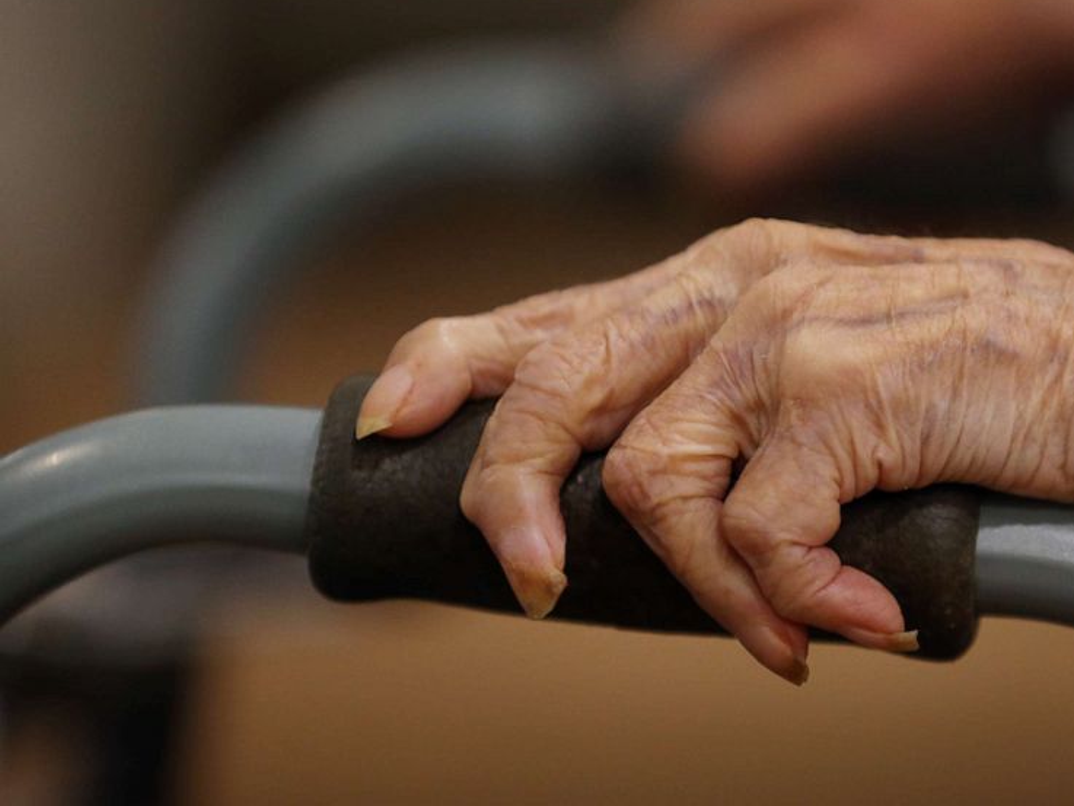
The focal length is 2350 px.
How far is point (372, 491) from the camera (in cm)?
42.3
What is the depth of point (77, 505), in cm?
42.6
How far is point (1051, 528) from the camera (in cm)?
42.0
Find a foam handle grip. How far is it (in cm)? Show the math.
Location: (605, 557)
Endpoints: (308, 510), (972, 580)
Apparent size = √((972 − 308)² + (580 − 510)²) = 668 px
Real size ≈ 12.0 cm
Distance = focal length × real size ÷ apparent size = 2350 × 12.0 ÷ 668 = 42.2 cm
